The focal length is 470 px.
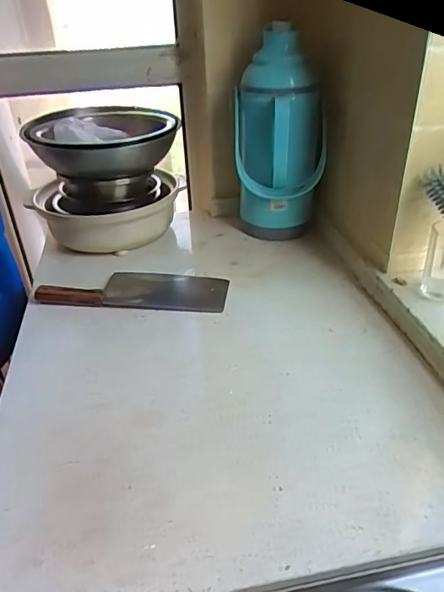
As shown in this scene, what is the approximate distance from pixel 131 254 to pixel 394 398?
0.59 meters

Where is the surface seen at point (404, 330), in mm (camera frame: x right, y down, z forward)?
(273, 51, 702)

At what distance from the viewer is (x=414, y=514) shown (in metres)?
0.47

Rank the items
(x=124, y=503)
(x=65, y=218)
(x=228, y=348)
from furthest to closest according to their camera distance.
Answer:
(x=65, y=218)
(x=228, y=348)
(x=124, y=503)

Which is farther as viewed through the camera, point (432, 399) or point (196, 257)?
point (196, 257)

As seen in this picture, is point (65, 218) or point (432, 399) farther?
point (65, 218)

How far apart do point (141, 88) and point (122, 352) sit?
65.4cm

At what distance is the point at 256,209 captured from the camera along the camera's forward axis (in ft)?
3.19

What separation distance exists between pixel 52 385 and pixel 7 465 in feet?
0.45

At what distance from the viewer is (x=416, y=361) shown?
668 millimetres

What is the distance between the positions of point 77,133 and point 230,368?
52.5 cm

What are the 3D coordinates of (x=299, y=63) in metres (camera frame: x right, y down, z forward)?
(0.136, -0.410, 0.830)

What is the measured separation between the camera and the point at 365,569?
1.442 feet

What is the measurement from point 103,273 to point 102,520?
614mm

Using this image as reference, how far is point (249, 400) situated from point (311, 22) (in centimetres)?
69.7

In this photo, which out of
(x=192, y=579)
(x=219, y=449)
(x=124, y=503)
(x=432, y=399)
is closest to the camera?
(x=192, y=579)

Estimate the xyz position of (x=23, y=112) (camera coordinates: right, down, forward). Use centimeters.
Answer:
(-46.8, -43.2, 110.8)

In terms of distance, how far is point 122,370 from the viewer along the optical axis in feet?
2.22

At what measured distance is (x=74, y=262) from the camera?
100.4 cm

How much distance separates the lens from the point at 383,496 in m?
0.49

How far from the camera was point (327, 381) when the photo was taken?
2.100 feet

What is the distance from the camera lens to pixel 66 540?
0.46 m
